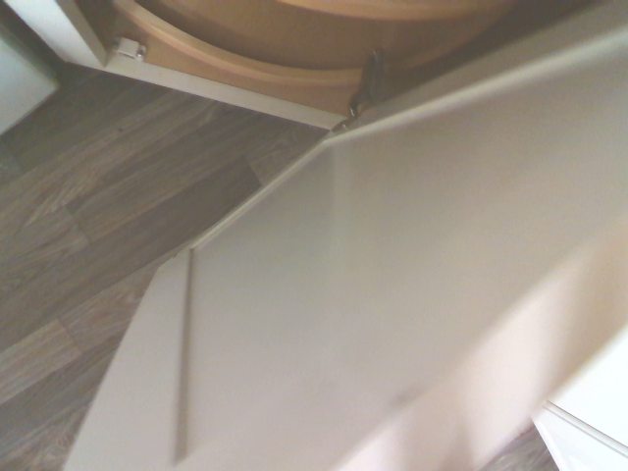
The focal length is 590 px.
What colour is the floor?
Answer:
The floor is greyish brown.
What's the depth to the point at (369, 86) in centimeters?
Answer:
70.0
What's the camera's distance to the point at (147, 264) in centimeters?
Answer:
85.2
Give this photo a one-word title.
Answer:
Cupboard
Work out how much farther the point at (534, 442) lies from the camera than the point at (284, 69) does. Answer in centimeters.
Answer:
27.6
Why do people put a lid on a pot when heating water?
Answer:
A lid keeps the heat in, so the water boils sooner.
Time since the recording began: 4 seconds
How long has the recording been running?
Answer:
It has been running for 4 seconds.
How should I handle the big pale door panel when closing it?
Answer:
Push it gently and keep your fingers clear of the folding edges.
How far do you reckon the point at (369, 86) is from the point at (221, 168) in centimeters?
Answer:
26.8
